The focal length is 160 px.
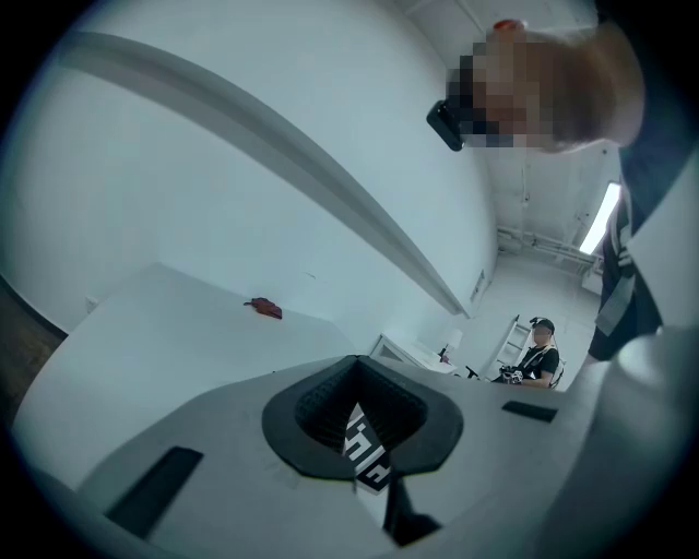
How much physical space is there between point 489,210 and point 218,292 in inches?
109.44

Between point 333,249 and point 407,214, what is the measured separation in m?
0.433

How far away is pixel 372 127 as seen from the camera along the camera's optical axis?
54.4cm

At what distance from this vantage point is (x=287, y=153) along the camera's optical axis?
0.534 m

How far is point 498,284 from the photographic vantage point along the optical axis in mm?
2544

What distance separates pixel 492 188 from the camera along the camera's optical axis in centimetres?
157.8

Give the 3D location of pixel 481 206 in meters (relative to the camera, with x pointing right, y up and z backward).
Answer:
(1.448, 0.795, -1.471)

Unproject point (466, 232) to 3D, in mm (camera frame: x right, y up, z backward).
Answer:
(1113, 444, -1364)

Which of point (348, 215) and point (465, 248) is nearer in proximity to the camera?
point (348, 215)

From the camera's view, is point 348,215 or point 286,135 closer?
point 286,135

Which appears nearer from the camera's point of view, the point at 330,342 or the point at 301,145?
the point at 301,145

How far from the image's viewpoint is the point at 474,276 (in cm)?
192.5

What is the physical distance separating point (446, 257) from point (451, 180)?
59.0 centimetres

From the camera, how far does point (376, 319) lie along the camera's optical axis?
117.7 cm

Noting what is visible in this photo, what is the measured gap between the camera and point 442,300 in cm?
181.0

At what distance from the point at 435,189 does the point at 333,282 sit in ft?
2.786

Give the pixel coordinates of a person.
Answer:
(536,354)

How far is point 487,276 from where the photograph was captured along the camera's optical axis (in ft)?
8.129
